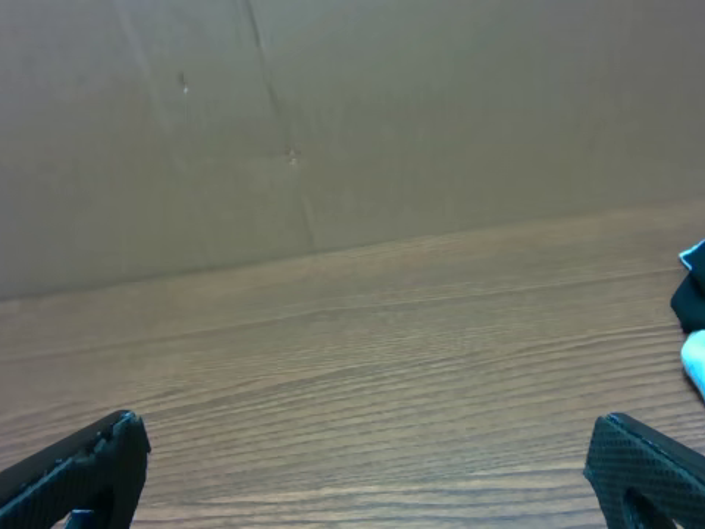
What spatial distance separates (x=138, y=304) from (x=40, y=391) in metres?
0.158

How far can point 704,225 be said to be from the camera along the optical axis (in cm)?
50.7

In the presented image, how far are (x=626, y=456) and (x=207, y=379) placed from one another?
405 millimetres

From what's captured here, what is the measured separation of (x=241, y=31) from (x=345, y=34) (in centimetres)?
11.5

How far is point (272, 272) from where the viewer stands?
24.59 inches

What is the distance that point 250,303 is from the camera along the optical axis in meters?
0.555

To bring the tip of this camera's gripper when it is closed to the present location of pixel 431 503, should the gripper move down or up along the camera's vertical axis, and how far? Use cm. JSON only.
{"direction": "down", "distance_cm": 10.8}

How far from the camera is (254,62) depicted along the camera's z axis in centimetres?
54.0

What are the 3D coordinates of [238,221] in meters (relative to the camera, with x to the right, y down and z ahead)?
(-0.149, -0.057, 0.634)

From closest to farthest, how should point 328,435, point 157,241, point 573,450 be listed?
point 573,450 → point 328,435 → point 157,241

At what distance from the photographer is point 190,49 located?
538 mm

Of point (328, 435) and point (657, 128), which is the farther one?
point (657, 128)

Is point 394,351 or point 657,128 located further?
point 657,128

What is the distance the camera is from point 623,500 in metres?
0.083

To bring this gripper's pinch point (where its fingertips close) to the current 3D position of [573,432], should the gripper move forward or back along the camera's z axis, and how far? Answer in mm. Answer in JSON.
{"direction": "forward", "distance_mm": 210}

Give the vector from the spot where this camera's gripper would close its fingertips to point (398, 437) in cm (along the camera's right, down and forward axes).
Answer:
(3.0, 8.6, 23.8)

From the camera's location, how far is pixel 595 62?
515 millimetres

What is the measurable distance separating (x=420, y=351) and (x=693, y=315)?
0.217 metres

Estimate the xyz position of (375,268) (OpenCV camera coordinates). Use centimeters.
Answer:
(2.8, 0.4, 57.5)

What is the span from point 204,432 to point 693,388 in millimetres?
357

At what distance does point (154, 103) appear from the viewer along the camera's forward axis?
569 millimetres

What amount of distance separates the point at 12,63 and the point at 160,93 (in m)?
0.172

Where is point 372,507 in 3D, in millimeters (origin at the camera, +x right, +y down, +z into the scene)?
(12, 147, 288)

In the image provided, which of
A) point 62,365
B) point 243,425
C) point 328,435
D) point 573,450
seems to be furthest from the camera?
point 62,365

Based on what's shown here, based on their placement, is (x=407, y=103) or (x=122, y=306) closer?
(x=407, y=103)

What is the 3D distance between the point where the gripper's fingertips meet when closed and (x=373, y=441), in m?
0.255

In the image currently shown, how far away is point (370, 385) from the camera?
0.386 metres
